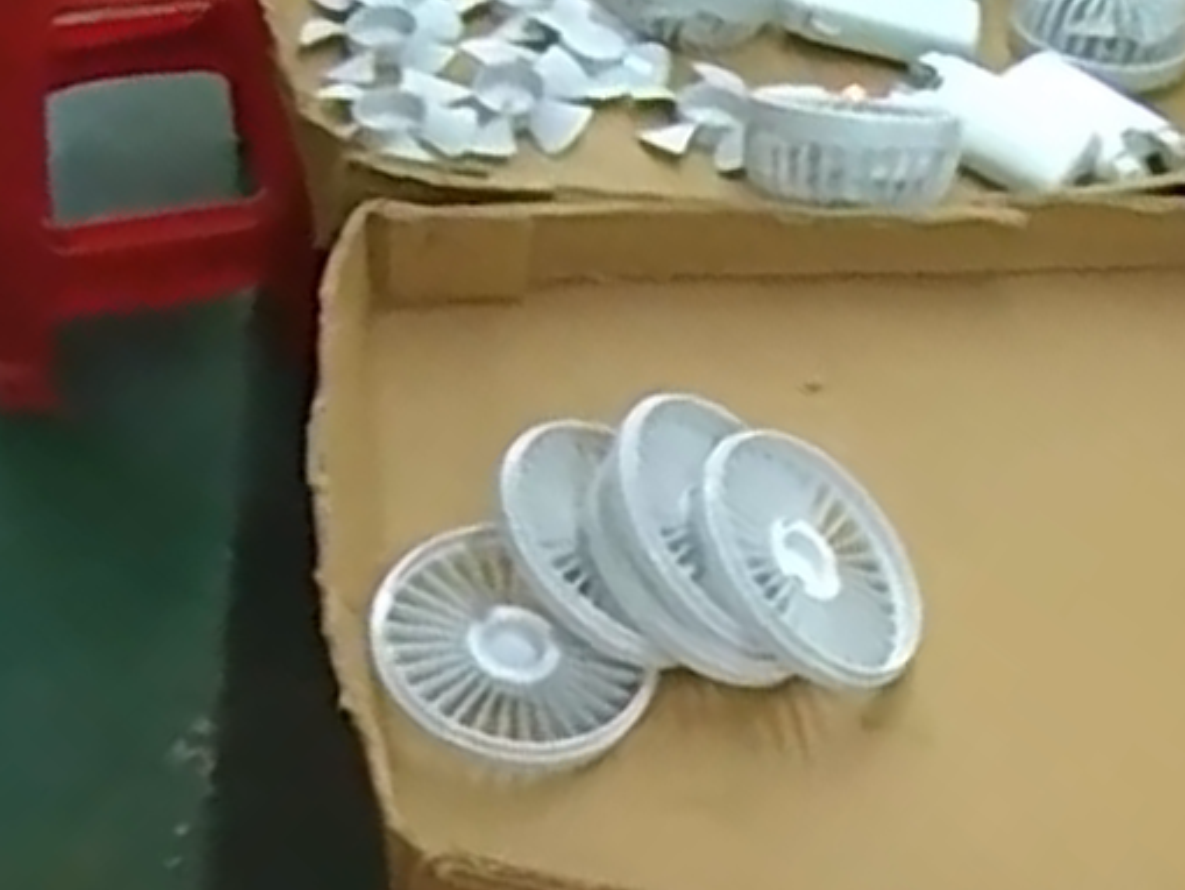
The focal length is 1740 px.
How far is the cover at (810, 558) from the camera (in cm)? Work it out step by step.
Edges: (707, 455), (908, 664)
True span ≈ 9.3 cm
Span in pixels = √((908 - 707)² + (664 - 455)²) = 290 px
Depth = focal length · true span / span in pixels = 1740 · 9.3 / 290 = 55.8 cm
